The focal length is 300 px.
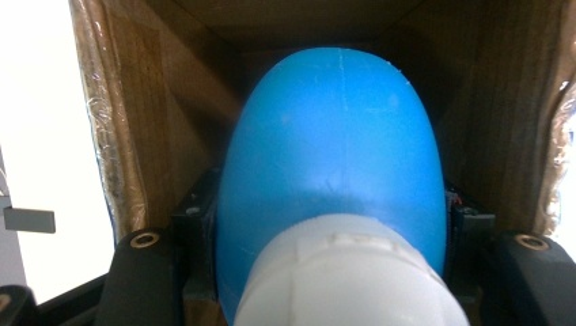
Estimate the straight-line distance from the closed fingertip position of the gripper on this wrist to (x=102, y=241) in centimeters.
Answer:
24.4

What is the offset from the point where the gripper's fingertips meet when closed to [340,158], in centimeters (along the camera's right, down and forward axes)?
(0.2, -0.9, -4.7)

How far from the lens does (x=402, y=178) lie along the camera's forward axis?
2.72 inches

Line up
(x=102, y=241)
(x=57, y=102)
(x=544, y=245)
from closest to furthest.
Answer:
1. (x=544, y=245)
2. (x=57, y=102)
3. (x=102, y=241)

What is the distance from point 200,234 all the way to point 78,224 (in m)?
0.261

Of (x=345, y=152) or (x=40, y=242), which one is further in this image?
(x=40, y=242)

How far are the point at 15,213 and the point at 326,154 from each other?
329mm

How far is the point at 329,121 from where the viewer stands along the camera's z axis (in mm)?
67

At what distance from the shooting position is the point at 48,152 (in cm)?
25.4

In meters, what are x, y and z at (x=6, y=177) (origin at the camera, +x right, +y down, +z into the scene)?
(-0.251, 0.012, 0.261)

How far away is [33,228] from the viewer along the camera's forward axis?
269 millimetres

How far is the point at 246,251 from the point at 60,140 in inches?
10.26

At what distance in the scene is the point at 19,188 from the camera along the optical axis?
26.2 centimetres

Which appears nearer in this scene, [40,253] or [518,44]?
[518,44]

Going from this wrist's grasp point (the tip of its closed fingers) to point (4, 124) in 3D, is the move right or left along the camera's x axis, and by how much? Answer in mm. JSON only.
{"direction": "left", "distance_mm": 253}

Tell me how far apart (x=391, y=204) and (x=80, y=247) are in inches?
11.97

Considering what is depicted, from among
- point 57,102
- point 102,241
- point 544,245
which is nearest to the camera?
point 544,245

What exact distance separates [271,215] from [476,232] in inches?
2.00

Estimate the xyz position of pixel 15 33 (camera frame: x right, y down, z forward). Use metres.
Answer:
(-0.218, -0.104, 0.235)

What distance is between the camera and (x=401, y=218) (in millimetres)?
69

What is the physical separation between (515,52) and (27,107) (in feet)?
1.076

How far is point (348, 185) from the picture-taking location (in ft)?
0.217

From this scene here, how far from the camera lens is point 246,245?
2.81 inches

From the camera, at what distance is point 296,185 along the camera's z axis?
2.63 inches

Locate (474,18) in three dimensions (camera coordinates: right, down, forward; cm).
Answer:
(6.1, -4.7, 9.5)

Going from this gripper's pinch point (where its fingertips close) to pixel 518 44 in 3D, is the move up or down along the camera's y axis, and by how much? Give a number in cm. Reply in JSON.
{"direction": "up", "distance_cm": 4.0}

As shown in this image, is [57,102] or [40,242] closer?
[57,102]
